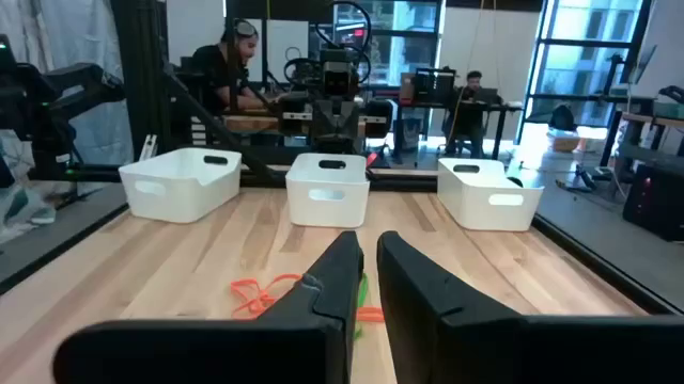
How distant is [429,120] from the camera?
3.744 m

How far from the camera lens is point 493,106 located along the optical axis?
3385 millimetres

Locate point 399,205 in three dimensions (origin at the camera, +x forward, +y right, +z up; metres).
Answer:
(0.694, 0.115, -0.025)

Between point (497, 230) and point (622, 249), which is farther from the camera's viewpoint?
point (622, 249)

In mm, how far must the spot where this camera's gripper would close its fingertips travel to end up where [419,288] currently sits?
39

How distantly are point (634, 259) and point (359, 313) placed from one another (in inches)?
98.72

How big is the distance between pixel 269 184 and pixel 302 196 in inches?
9.35

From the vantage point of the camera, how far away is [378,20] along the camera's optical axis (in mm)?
3739

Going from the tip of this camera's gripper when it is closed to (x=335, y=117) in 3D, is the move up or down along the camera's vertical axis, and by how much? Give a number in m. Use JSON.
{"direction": "up", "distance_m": 0.130}

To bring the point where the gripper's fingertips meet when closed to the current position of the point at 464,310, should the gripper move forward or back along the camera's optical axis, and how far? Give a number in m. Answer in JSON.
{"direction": "back", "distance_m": 0.048}

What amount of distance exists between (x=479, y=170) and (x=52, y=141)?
83.1cm

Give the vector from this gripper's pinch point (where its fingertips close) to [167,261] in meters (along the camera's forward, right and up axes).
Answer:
(0.345, -0.238, -0.072)

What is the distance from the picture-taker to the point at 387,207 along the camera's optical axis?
68.5 cm

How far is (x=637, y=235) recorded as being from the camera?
247.1 centimetres

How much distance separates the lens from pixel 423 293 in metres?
0.068

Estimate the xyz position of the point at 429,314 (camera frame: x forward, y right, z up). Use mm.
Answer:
(65, 16, -23)

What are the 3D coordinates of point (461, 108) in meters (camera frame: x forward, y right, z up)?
(3.442, 1.189, 0.837)

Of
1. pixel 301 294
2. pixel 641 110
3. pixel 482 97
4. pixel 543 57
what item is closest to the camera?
pixel 301 294

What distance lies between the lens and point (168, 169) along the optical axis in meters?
0.664

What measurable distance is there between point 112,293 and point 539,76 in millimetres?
4595

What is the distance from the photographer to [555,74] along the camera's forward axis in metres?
3.937

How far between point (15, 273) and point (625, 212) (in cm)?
351.3

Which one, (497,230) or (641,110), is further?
(641,110)

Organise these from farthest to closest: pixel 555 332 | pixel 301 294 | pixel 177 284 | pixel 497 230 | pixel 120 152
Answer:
pixel 120 152 → pixel 497 230 → pixel 177 284 → pixel 301 294 → pixel 555 332

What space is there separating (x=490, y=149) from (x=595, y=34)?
1700 millimetres

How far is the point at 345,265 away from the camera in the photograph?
8.0cm

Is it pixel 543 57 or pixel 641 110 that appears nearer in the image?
pixel 641 110
